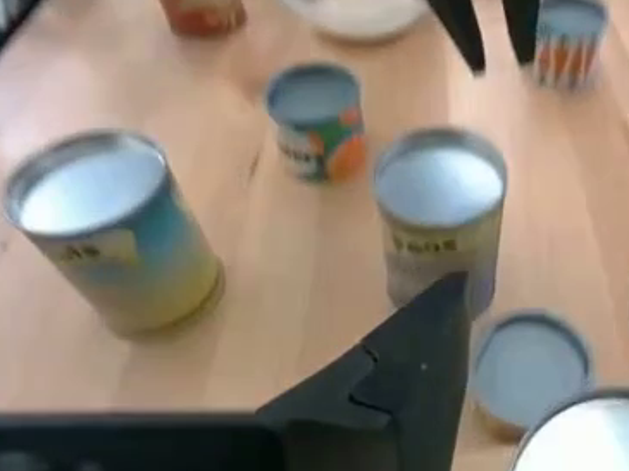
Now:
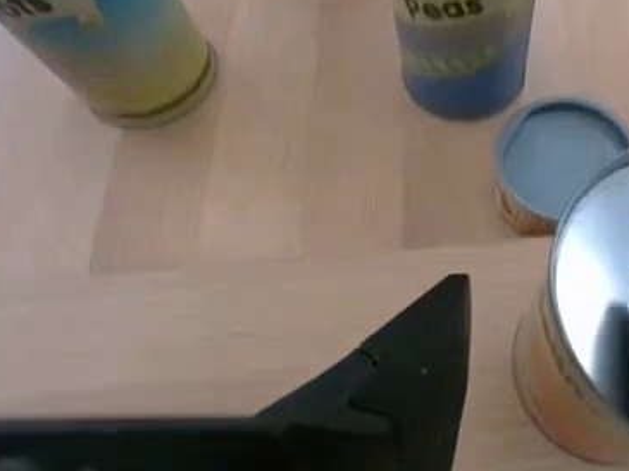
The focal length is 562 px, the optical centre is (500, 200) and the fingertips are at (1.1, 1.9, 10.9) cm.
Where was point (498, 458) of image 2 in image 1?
out of view
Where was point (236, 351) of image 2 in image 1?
out of view
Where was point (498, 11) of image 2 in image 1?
[469, 248]
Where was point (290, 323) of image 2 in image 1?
out of view
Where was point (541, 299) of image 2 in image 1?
out of view
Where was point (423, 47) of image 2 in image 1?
[406, 273]
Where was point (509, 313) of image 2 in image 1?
out of view
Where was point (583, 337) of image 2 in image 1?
out of view
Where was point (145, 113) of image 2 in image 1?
[158, 327]
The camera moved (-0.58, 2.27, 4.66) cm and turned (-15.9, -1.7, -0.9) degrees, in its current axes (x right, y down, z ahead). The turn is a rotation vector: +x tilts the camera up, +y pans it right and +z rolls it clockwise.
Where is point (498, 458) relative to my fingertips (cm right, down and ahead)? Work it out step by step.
Same point in image 1: out of view, so can't triangulate
Depth ≈ 18.4 cm
Right of the camera = (x - centre x) × depth / focal length = (498 - 500) × 18.4 / 562 = -0.1 cm
Down from the camera = (y - centre y) × depth / focal length = (458 - 200) × 18.4 / 562 = 8.4 cm
From the fingertips = (right, down, depth) - fingertips = (-0.1, 8.4, 18.4) - (1.1, 1.9, 10.9) = (-1.2, 6.5, 7.5) cm
If I closed now, would that point be between the fingertips? no
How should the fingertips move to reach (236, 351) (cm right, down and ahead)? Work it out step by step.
Same point in image 1: out of view, so can't triangulate
Depth ≈ 19.5 cm
Right of the camera = (x - centre x) × depth / focal length = (236 - 500) × 19.5 / 562 = -9.2 cm
Down from the camera = (y - centre y) × depth / focal length = (351 - 200) × 19.5 / 562 = 5.2 cm
From the fingertips = (right, down, depth) - fingertips = (-9.2, 5.2, 19.5) - (1.1, 1.9, 10.9) = (-10.3, 3.3, 8.6) cm
If I closed now, would that point be between the fingertips? no
